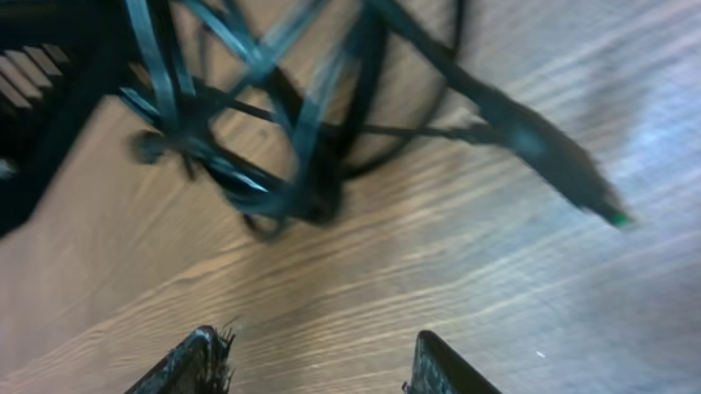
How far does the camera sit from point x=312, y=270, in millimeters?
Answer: Maybe 316 millimeters.
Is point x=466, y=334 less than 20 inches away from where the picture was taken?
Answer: Yes.
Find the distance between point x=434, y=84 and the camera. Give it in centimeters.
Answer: Close to 26.4 centimeters.
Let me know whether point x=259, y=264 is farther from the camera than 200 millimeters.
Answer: Yes.
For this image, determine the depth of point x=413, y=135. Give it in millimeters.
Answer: About 271 millimeters from the camera.
